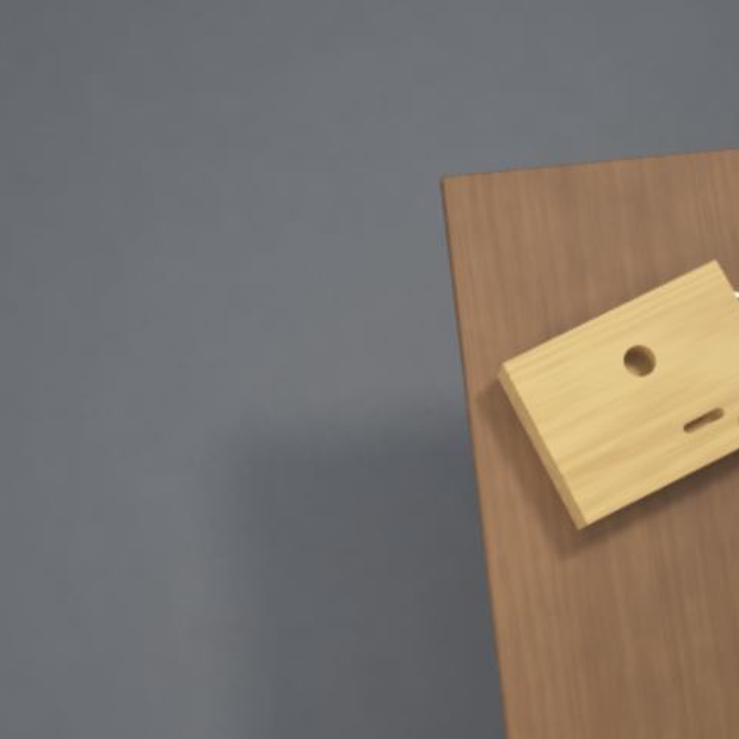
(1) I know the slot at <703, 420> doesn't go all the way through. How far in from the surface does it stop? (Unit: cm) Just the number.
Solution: 1.8
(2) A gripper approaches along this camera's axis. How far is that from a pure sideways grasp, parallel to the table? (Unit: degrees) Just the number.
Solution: 78
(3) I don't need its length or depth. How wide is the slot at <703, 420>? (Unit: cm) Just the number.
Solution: 0.9
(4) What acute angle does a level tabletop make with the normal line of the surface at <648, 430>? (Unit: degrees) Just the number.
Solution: 90
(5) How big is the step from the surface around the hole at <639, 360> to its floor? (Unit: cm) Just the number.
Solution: 3.0
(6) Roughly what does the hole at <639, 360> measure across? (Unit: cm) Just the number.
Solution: 2.8
